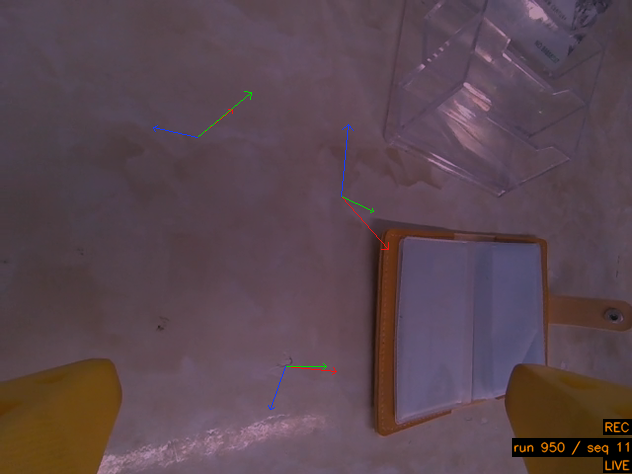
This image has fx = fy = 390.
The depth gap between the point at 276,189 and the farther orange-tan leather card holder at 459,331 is 4.8 cm.
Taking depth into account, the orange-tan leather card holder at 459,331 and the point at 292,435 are 11.1 cm apart.
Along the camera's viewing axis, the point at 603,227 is 33.9 cm out.
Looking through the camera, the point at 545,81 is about 24.8 cm away.
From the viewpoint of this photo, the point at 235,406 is 15.9 cm away.
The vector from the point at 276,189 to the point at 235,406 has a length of 9.3 cm.
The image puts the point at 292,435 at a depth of 17.3 cm.
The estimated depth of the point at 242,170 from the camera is 16.5 cm.
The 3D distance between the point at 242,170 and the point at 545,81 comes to 21.2 cm.
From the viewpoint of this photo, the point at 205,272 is 15.5 cm away.
